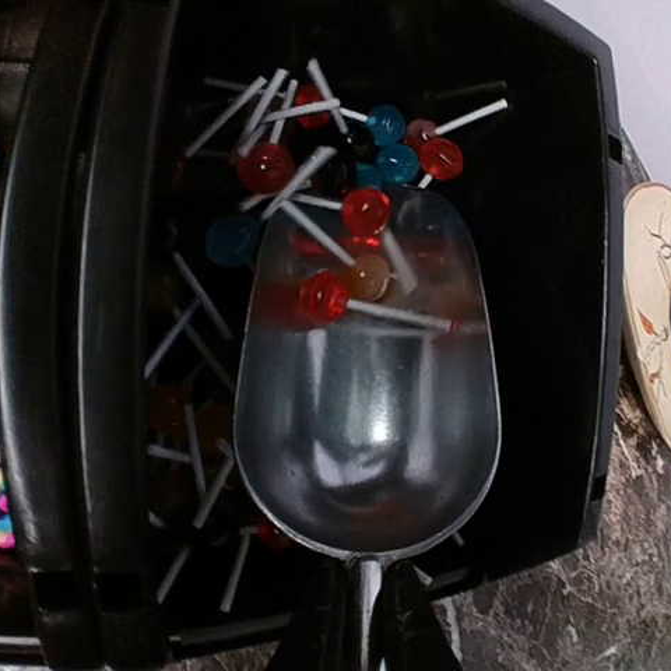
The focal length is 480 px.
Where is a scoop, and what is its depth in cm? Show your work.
Position in the image: (368, 420)
Endpoints: (235, 446), (499, 415)
Size in pixels = sqrt((499 - 235)^2 + (446 - 415)^2) = 266 px
Physical size ≈ 6.1 cm
Distance from the camera = focal length * physical size / size in pixels = 480 * 6.1 / 266 = 11.0 cm
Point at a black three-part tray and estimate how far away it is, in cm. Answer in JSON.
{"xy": [73, 222], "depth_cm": 5.3}
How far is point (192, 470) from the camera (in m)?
0.123
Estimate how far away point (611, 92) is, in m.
0.105
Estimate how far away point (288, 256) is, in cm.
12.2
